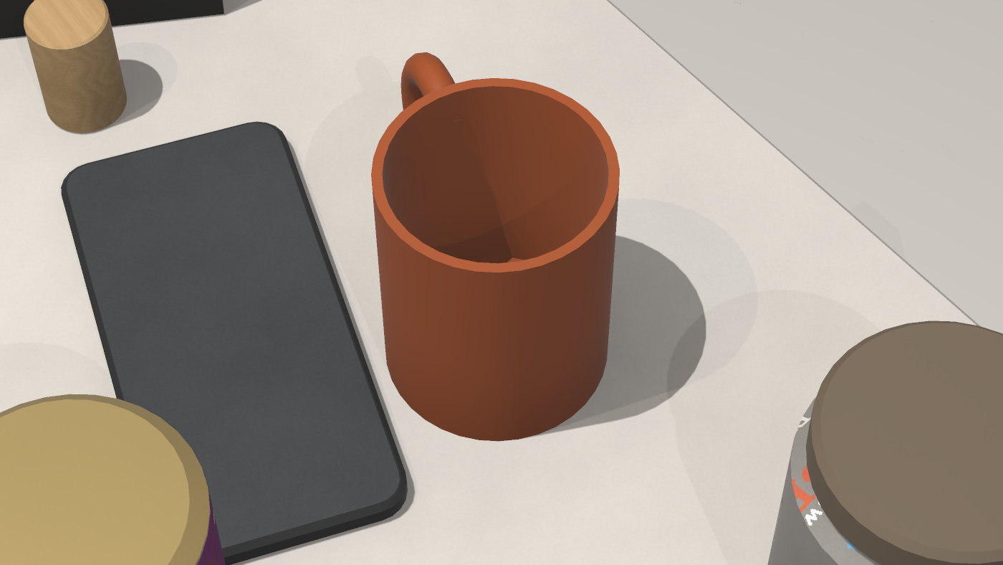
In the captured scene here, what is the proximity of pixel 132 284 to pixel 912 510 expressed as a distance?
26.2 centimetres

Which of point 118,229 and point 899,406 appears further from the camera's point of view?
point 118,229

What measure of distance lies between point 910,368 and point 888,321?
13.0cm

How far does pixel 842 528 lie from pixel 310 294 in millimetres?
203

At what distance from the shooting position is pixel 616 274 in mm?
659

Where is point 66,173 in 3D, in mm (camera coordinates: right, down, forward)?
(-140, -35, 683)

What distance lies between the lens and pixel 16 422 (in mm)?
484

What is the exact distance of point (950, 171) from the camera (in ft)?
5.525

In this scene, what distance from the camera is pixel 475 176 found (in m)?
0.625

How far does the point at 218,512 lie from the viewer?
601mm

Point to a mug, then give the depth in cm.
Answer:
(493, 207), 63.8 cm

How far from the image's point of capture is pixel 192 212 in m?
0.663

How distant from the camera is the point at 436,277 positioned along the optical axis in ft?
1.851

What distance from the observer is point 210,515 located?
47.7 cm

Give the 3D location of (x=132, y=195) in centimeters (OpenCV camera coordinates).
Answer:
(-11.6, -2.7, 66.7)

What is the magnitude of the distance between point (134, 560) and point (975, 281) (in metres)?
1.240

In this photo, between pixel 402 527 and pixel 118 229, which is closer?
pixel 402 527

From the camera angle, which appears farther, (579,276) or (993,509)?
(579,276)
